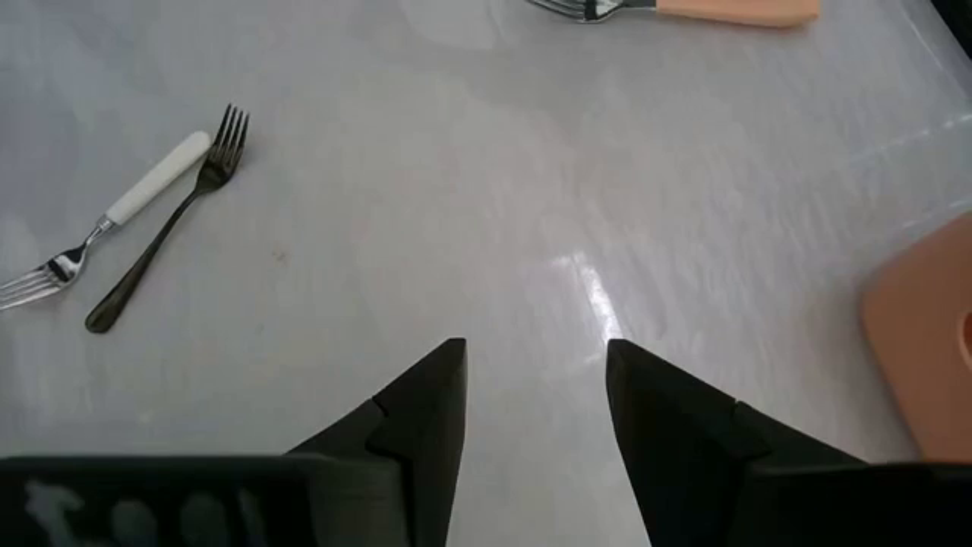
Query: How far does the hand have to reach forward to get level with the black fork at (167, 228)? (in cm)
Result: Around 23 cm.
Query: how far ahead of the gripper tips is the white-handled fork at (123, 213) along its axis
(in cm)
Result: Around 23 cm.
Query: To get my fingers lined up with the white-handled fork at (123, 213), which way and how far do I move sideways? (in cm)
Result: Left by 26 cm.
Query: Can you see if the black fork at (167, 228) is left of the fingertips? (yes/no)
Result: Yes.
